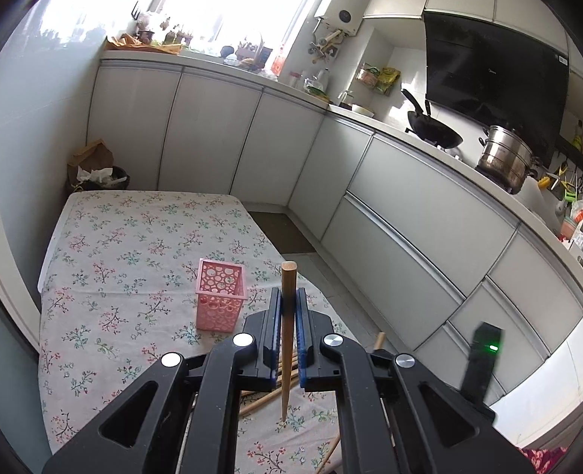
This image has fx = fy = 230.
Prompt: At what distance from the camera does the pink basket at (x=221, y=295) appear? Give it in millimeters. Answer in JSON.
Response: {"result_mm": 301}

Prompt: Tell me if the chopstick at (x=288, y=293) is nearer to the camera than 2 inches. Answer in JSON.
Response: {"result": false}

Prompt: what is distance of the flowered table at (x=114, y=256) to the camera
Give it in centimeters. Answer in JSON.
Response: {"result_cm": 36.5}

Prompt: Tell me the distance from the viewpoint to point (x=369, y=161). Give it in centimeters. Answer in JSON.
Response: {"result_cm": 92.4}

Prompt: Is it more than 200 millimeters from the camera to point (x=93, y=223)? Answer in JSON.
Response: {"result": true}

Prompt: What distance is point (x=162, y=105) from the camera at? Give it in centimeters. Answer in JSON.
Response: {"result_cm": 73.1}

